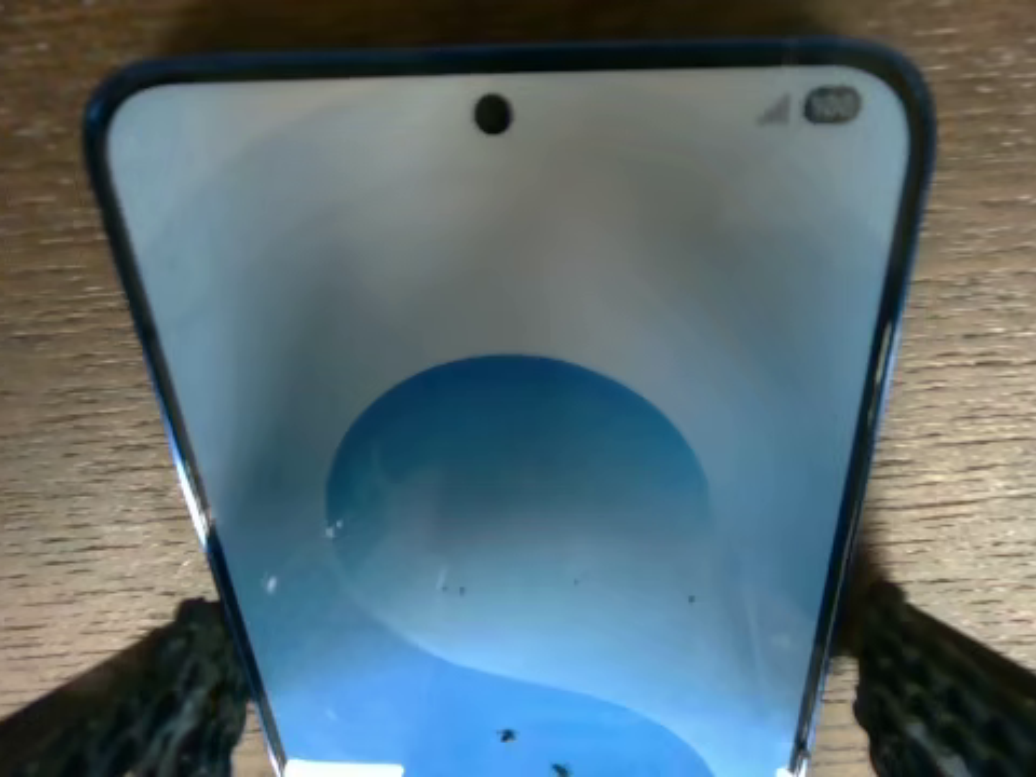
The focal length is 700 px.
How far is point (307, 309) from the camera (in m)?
0.067
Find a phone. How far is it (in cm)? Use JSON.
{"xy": [516, 268], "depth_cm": 6.4}
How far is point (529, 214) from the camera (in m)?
0.062
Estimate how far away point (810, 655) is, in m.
0.086
